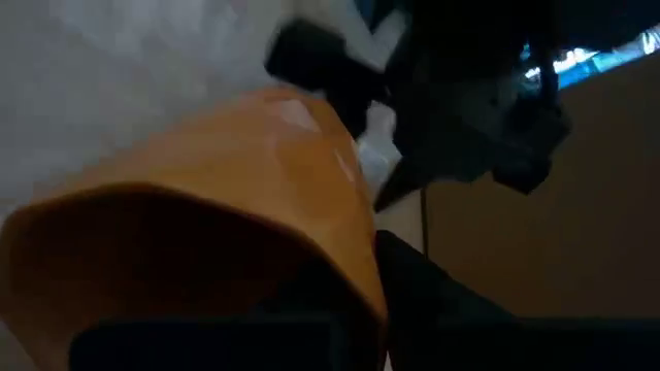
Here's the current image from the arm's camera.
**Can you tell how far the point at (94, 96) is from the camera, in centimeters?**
15.7 centimeters

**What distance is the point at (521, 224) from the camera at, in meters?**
0.292 meters

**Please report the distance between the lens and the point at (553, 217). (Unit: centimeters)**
27.5 centimeters

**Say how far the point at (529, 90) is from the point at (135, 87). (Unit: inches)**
7.9 inches

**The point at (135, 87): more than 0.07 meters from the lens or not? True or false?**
true

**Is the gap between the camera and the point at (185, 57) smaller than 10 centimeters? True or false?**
false

